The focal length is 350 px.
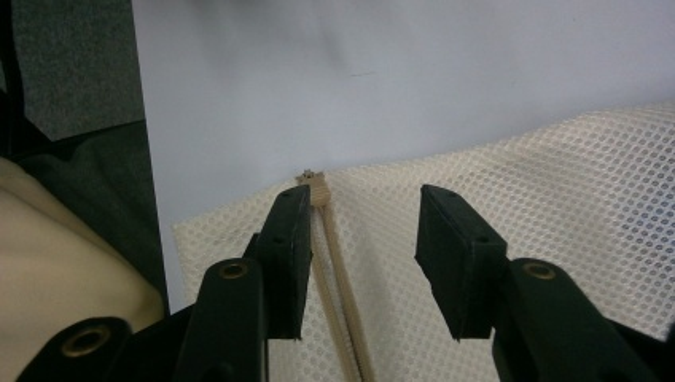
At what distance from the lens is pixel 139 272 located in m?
0.215

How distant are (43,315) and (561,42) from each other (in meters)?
0.325

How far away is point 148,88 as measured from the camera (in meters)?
0.178

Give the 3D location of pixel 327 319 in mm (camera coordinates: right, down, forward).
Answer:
(-4, 56, 151)

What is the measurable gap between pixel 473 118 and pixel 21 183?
269mm

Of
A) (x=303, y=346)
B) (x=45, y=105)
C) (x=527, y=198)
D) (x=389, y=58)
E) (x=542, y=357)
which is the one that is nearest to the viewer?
(x=542, y=357)

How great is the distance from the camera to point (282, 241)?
7.7cm

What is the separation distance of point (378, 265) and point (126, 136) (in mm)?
218

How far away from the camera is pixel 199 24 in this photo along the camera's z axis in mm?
190

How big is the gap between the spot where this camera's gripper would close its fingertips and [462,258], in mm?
42

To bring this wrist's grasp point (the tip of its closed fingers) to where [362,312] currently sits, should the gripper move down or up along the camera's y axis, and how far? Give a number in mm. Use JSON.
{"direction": "down", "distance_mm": 45}

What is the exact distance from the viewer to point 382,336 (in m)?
0.150

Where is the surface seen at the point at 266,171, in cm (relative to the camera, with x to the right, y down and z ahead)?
(-3.4, -1.0, 17.1)

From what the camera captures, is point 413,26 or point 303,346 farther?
point 413,26

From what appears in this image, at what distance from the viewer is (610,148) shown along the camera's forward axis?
0.168 metres

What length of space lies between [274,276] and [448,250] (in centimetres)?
4.1

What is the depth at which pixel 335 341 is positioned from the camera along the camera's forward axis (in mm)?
148

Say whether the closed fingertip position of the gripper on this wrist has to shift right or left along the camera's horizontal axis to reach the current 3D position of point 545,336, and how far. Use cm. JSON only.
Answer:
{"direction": "right", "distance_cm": 2.3}

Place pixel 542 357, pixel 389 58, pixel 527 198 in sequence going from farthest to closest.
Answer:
1. pixel 389 58
2. pixel 527 198
3. pixel 542 357

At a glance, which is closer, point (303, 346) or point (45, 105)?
point (303, 346)

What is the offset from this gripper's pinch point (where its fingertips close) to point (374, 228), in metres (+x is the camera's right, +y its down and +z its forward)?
(0.009, 0.009, 0.052)

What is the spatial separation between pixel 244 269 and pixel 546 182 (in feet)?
0.523

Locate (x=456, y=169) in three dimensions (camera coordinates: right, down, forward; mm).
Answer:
(61, -11, 175)

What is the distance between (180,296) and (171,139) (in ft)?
0.250

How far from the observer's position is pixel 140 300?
20.5cm

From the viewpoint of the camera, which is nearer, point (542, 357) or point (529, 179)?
point (542, 357)

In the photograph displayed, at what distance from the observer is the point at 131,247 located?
22.1 centimetres
